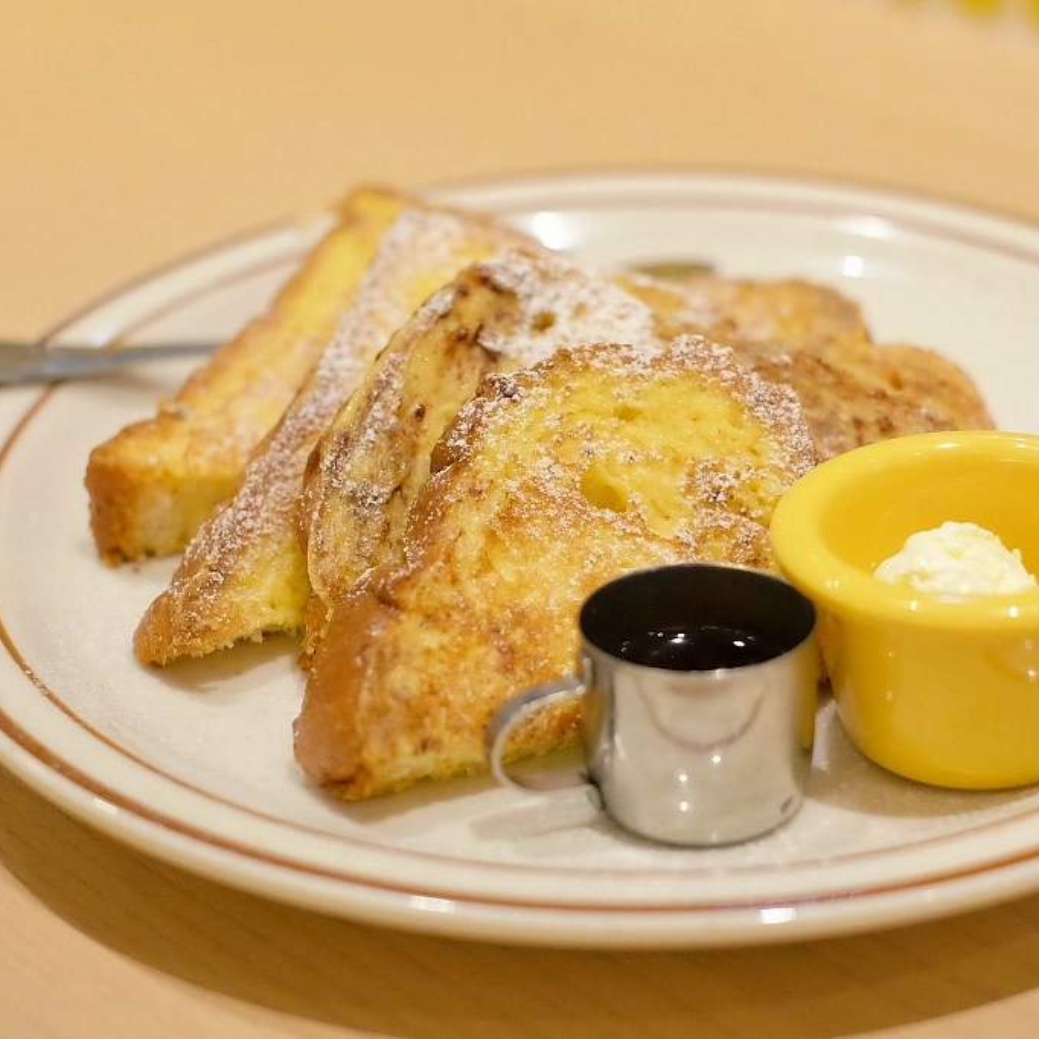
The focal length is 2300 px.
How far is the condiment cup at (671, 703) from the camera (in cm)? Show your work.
Edges: (491, 718), (815, 716)
Real size ~ 5.3 cm
Size in the image = sqrt((815 - 491)**2 + (718 - 716)**2) = 324 px
Depth = focal length * real size / size in the image = 2300 * 5.3 / 324 = 37.6 cm
